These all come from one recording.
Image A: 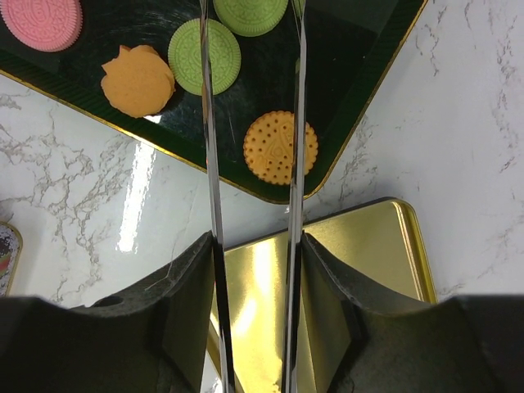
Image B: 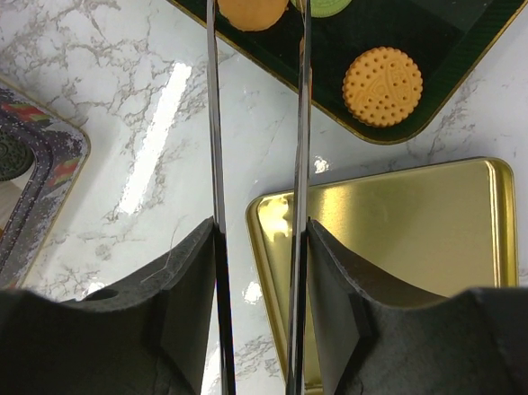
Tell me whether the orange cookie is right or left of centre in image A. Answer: left
